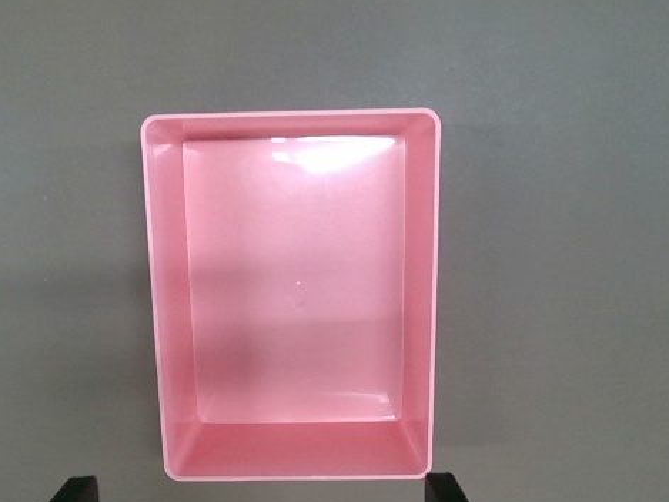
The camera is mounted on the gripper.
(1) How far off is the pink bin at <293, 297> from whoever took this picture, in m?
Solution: Around 0.563 meters.
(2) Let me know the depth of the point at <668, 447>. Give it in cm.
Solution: I'd say 60.2 centimeters.
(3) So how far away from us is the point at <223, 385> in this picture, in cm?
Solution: About 57.2 centimeters.
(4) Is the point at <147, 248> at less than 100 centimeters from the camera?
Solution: yep
